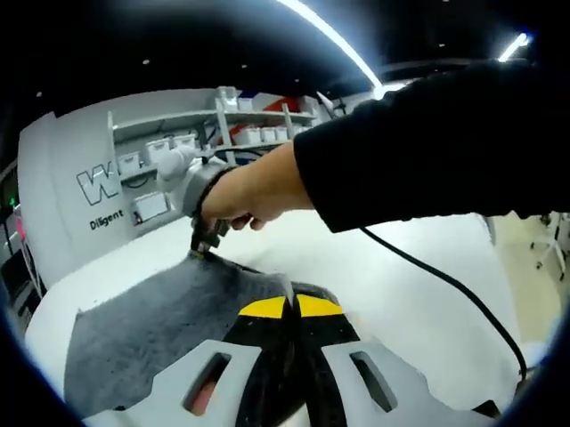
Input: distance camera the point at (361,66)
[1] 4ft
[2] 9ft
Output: 2
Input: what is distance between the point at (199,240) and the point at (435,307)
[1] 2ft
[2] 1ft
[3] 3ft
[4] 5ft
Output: 2
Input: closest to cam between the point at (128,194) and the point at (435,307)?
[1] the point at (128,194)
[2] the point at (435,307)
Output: 2
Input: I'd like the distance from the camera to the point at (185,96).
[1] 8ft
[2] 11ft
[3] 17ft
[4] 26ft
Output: 1
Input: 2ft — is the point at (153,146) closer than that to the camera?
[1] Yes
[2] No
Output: 2
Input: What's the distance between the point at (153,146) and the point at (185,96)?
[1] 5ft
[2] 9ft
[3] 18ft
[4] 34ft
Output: 1
